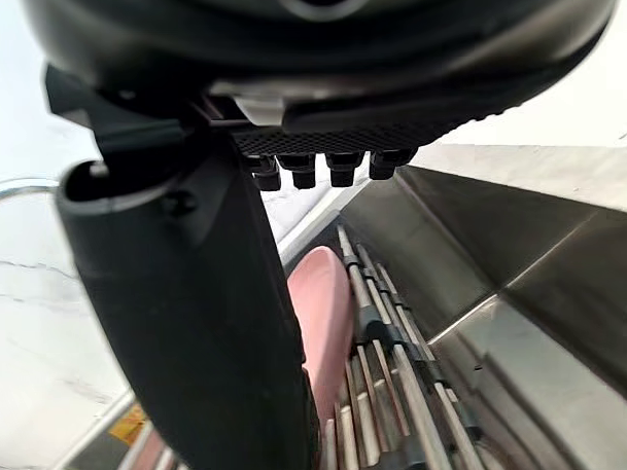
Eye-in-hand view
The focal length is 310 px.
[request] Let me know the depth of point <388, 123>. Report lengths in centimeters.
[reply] 6.7 centimeters
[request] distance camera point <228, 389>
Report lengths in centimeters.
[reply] 5.9 centimeters
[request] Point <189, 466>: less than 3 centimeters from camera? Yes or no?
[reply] No
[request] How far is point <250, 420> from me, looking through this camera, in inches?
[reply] 2.4 inches
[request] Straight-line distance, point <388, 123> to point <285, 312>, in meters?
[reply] 0.048 meters
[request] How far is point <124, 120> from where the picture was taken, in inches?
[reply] 2.0 inches
